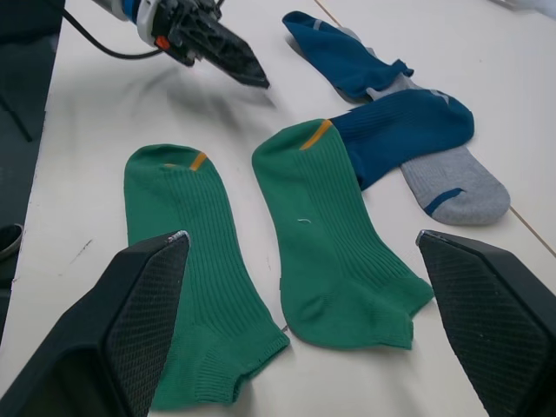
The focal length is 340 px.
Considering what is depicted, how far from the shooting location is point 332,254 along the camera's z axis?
9.78 inches

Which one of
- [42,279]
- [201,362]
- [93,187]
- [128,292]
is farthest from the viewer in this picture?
[93,187]

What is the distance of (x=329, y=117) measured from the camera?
366 mm

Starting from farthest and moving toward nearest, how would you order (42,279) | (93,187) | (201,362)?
1. (93,187)
2. (42,279)
3. (201,362)

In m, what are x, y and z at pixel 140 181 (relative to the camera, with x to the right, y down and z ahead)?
(-0.113, -0.021, 0.280)

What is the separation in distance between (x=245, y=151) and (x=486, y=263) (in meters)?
0.27

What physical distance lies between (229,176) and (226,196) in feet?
0.10

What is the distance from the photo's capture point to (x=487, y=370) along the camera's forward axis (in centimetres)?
7.2

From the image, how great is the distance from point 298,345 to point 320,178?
0.455 feet

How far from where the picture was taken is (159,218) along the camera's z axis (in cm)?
25.9

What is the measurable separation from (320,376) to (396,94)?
29.1cm

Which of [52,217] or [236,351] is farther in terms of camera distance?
[52,217]

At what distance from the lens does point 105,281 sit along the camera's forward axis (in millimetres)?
68

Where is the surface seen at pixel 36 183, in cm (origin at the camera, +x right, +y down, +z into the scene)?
(-20.1, -1.9, 28.1)

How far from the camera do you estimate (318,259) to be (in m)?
0.24

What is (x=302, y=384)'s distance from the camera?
0.20m

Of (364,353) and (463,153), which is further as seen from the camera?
(463,153)

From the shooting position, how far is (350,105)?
0.38 meters

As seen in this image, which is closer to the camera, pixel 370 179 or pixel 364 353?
pixel 364 353

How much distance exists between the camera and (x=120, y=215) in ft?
0.87

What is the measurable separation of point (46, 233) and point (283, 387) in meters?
0.20

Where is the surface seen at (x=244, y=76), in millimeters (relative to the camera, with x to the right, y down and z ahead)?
(-30, -115, 300)

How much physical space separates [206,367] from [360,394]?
0.296 ft
